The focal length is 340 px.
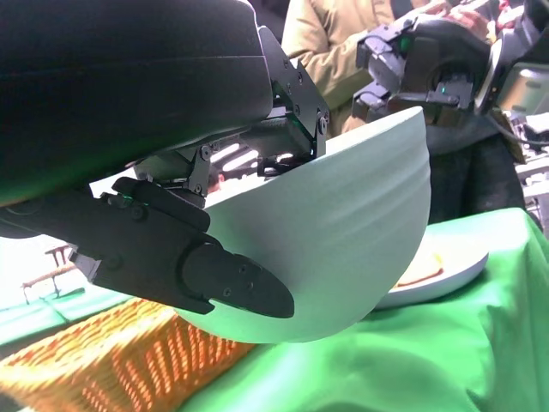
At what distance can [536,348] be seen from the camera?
0.294 metres

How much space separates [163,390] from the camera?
0.917 feet

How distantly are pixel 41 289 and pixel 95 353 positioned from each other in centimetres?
103.6

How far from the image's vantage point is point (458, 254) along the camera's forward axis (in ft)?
1.377

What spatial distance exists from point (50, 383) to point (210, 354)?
0.449 ft

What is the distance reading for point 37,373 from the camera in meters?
0.225

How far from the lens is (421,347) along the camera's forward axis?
10.47 inches

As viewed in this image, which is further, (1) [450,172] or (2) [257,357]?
(1) [450,172]

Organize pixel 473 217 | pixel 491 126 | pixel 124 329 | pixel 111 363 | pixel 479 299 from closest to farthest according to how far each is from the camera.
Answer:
pixel 111 363 < pixel 479 299 < pixel 124 329 < pixel 473 217 < pixel 491 126

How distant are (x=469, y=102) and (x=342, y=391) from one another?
0.979 feet

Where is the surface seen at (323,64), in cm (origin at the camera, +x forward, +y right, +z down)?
(81.9, 10.6, -34.8)

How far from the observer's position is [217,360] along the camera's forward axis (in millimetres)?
327

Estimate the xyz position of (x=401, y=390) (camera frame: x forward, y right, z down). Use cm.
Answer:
(22.0, 8.1, 12.1)

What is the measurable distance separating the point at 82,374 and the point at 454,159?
0.886m

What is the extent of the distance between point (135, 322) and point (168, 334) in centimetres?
17.3

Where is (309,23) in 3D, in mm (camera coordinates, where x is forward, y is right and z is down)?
(889, 77, -489)

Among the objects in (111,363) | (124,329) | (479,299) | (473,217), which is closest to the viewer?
(111,363)

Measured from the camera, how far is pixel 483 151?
0.842 metres

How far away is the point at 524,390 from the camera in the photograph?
0.761ft

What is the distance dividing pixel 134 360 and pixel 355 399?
0.165m

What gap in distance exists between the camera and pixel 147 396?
0.878 feet

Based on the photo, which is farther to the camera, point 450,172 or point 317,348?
point 450,172

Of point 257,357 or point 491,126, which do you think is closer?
point 257,357
